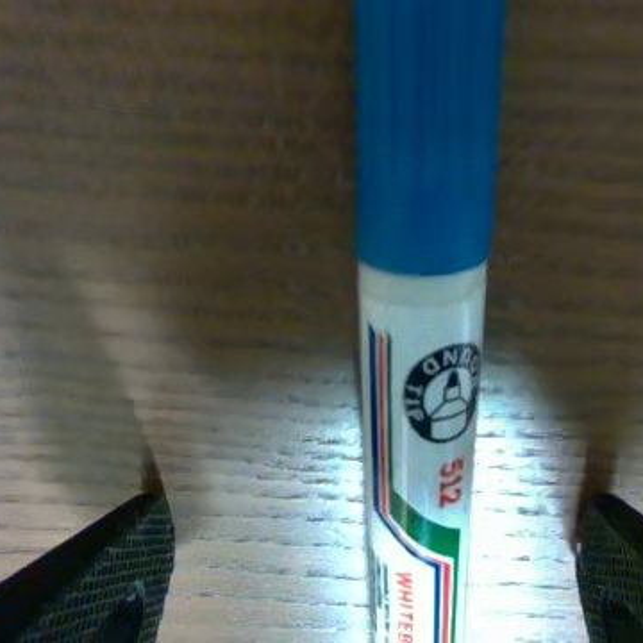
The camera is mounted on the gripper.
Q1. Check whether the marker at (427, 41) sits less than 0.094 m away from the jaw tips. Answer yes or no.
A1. yes

